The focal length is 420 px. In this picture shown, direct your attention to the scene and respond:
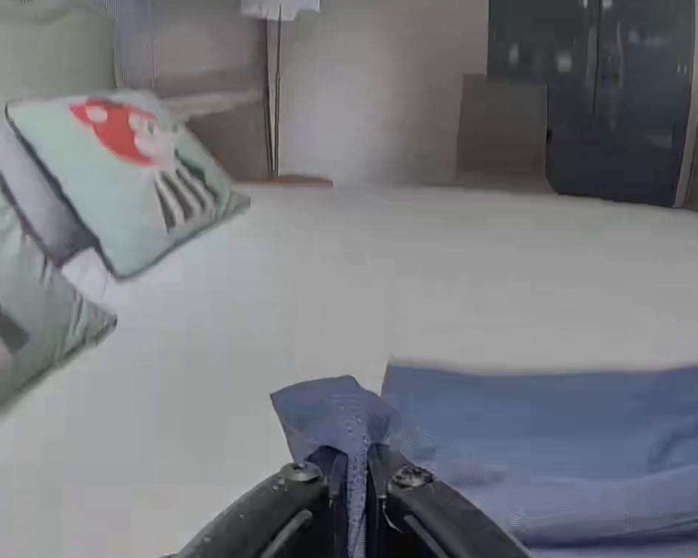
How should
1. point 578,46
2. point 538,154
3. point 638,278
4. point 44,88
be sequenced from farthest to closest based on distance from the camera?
point 578,46 > point 538,154 > point 44,88 > point 638,278

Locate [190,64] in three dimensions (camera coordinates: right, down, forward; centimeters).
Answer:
(-71.2, -95.3, 161.7)

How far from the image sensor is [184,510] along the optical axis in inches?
10.34

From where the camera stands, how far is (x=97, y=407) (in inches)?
14.07

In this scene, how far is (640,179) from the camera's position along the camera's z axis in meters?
2.33

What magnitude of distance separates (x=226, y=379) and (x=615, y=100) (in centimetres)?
279.7

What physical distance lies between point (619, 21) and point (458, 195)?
7.124 ft

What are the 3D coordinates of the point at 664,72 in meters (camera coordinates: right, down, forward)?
(2.033, -1.349, 1.963)

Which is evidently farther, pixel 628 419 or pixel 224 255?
pixel 224 255

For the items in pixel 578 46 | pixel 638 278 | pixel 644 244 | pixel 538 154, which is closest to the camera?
pixel 638 278

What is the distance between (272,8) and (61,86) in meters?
1.15

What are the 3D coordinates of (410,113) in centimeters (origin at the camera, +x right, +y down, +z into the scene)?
(37.2, -101.5, 239.7)

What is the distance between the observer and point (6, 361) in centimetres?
33.4

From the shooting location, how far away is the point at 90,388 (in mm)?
382

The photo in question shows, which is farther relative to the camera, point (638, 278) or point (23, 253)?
point (638, 278)

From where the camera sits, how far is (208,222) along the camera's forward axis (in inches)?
31.45

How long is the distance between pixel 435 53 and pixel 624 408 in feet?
7.95

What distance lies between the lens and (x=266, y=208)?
93.7 centimetres

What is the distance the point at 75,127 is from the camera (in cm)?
61.8

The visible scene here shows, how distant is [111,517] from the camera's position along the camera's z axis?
24.9 centimetres

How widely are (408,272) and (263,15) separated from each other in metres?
1.75

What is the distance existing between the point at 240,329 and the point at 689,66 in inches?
122.76

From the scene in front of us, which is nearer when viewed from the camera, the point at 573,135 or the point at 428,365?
the point at 428,365
